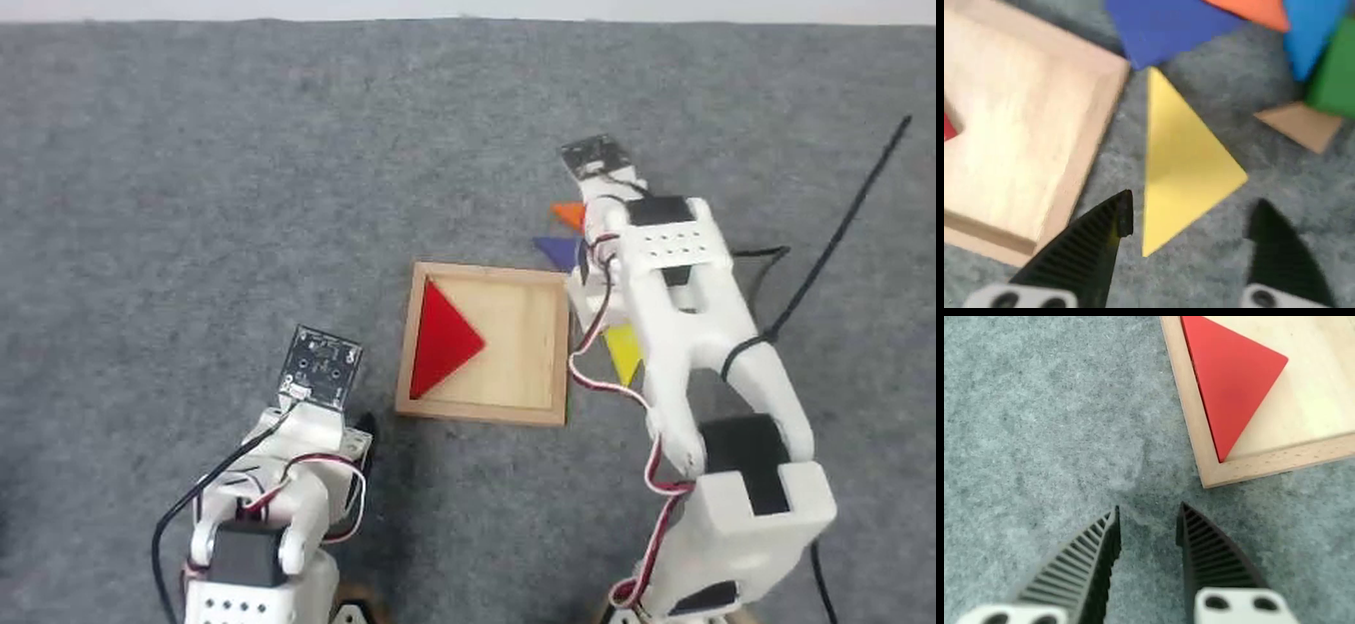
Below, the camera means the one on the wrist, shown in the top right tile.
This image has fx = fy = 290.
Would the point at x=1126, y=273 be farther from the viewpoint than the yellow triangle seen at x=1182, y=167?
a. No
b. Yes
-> b. Yes
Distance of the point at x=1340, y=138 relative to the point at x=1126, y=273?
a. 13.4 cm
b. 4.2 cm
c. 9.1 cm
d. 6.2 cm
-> a. 13.4 cm
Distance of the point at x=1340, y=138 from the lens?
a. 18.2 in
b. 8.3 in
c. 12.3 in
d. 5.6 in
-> d. 5.6 in
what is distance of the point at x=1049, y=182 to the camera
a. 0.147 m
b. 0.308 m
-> a. 0.147 m
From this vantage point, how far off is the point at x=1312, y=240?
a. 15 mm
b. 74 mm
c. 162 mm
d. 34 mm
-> c. 162 mm
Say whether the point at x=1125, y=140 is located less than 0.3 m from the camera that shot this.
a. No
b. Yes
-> b. Yes
